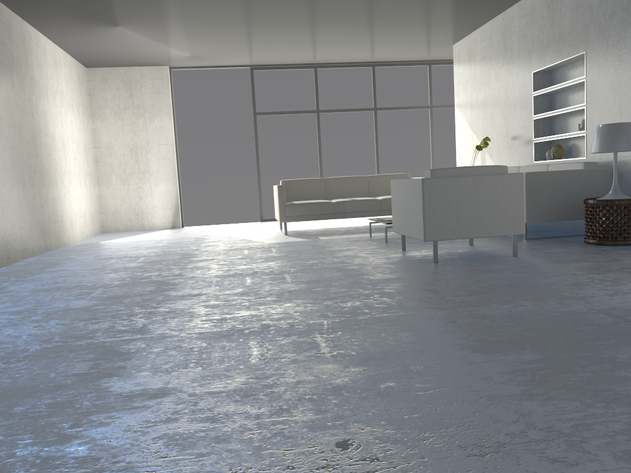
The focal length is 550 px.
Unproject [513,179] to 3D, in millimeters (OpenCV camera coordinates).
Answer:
(1386, -399, 3823)

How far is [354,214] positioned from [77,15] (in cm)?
371

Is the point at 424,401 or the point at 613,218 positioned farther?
the point at 613,218

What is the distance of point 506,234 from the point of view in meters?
3.85

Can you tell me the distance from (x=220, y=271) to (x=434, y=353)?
2.35 m

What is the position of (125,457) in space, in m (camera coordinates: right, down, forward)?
(-0.44, 0.51, 1.27)

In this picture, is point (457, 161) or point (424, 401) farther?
point (457, 161)

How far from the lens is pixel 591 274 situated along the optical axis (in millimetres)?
3110

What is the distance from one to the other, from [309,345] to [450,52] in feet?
24.9

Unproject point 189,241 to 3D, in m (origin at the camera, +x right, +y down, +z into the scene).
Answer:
(-1.46, 0.06, 6.33)

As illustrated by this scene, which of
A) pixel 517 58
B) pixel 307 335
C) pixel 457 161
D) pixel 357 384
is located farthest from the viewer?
pixel 457 161

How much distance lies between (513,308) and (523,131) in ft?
14.3

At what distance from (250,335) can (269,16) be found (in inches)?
193

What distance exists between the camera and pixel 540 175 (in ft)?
15.4

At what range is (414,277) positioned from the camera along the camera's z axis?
3322 mm

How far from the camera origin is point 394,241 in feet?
17.3

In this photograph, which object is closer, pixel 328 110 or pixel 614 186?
pixel 614 186

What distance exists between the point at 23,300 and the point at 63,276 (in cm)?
93

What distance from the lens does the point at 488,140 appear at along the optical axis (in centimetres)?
675

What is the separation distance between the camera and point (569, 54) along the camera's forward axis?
531 centimetres

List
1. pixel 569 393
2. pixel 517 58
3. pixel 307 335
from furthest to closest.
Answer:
pixel 517 58, pixel 307 335, pixel 569 393

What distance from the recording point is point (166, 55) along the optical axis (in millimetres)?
7732

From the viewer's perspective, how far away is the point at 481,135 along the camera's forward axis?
7.34m
